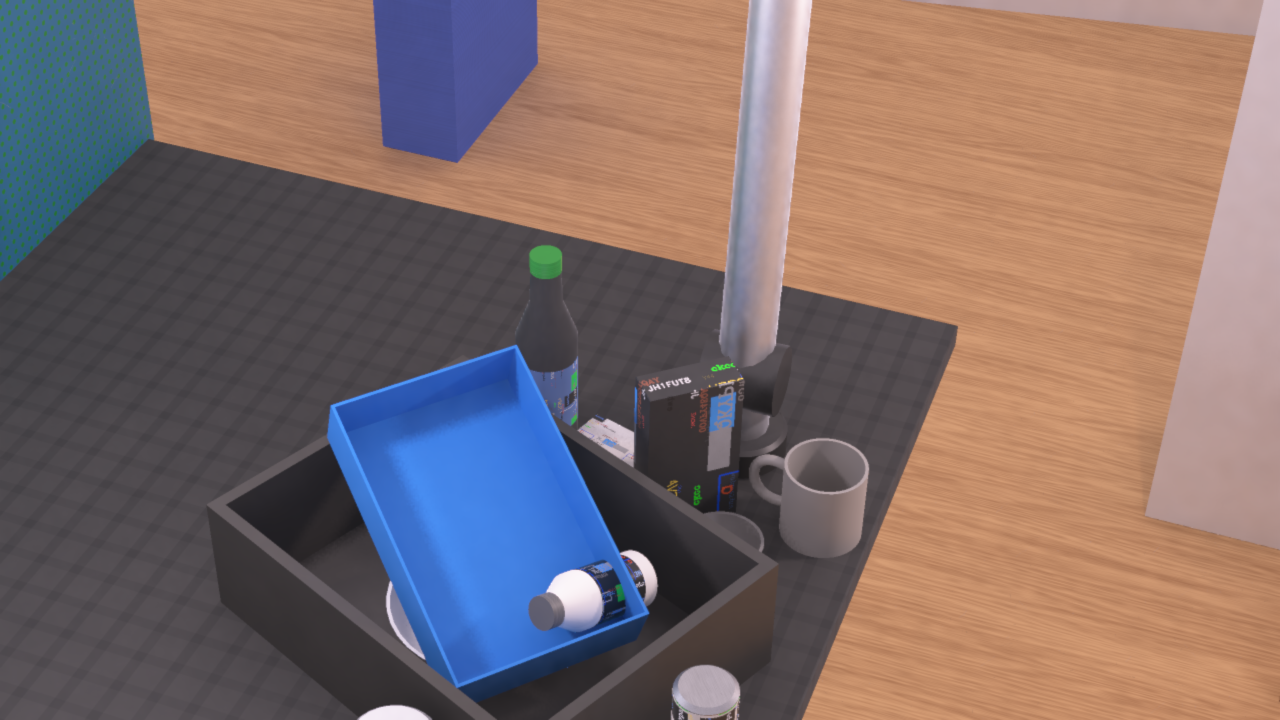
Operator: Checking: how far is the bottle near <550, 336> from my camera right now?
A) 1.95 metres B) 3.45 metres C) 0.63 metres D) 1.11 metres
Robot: A) 1.95 metres
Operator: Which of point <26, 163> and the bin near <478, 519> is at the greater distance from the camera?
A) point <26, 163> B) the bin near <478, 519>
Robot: A) point <26, 163>
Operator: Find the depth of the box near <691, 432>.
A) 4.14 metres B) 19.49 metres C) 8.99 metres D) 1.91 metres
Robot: D) 1.91 metres
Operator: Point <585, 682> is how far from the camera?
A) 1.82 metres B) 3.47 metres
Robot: A) 1.82 metres
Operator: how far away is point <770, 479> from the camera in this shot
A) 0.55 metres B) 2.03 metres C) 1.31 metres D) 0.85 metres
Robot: B) 2.03 metres
